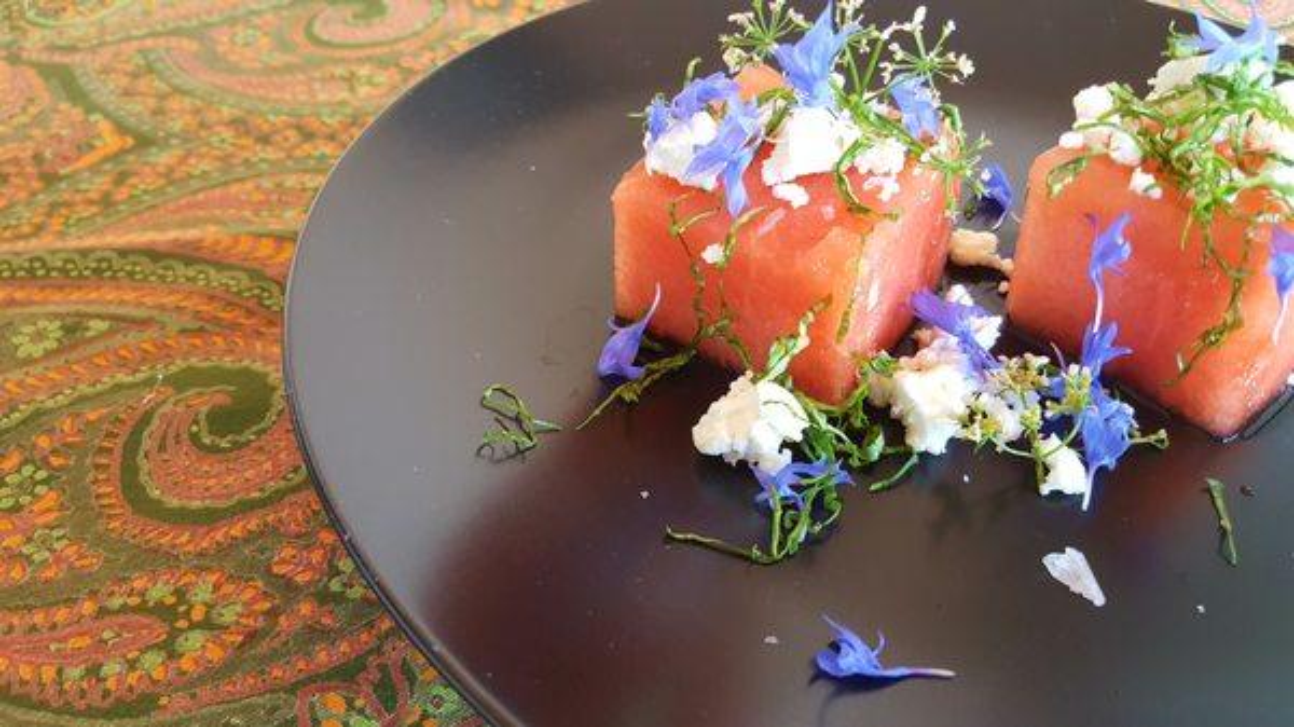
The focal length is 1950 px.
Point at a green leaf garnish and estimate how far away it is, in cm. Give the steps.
Position in the image: (1223, 520)
Endpoints: (1210, 477), (1232, 564)
Size in the image = sqrt((1232 - 1210)^2 + (564 - 477)^2) = 90 px
Actual size: about 1.4 cm
Distance = focal length * actual size / size in the image = 1950 * 1.4 / 90 = 30.3 cm
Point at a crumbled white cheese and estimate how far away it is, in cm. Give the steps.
Position in the image: (934, 382)
Endpoints: (904, 441), (969, 294)
Size in the image = sqrt((969 - 904)^2 + (441 - 294)^2) = 161 px
Actual size: about 2.5 cm
Distance = focal length * actual size / size in the image = 1950 * 2.5 / 161 = 30.3 cm
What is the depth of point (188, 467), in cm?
34.1
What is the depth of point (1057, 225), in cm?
31.6
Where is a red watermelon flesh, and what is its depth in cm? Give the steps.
Position in the image: (786, 262)
Endpoints: (617, 253), (941, 270)
Size in the image = sqrt((941 - 617)^2 + (270 - 253)^2) = 324 px
Actual size: about 5.1 cm
Distance = focal length * actual size / size in the image = 1950 * 5.1 / 324 = 30.7 cm
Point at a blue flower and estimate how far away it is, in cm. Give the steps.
Position in the image: (865, 659)
Endpoints: (818, 652), (954, 676)
Size in the image = sqrt((954 - 818)^2 + (676 - 652)^2) = 138 px
Actual size: about 1.9 cm
Distance = focal length * actual size / size in the image = 1950 * 1.9 / 138 = 26.8 cm
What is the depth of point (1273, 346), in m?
0.30
